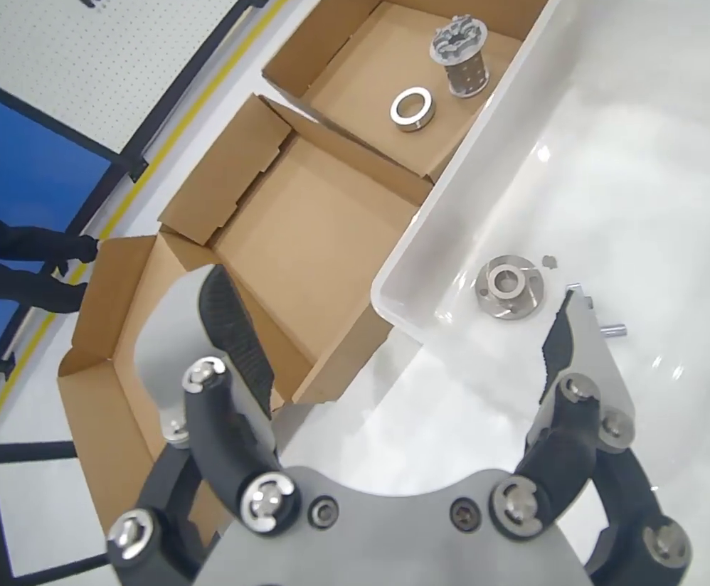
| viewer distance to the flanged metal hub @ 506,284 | 11.0 inches |
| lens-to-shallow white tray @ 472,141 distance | 9.4 inches |
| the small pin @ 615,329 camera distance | 9.4 inches |
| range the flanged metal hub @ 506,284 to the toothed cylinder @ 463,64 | 8.9 inches |
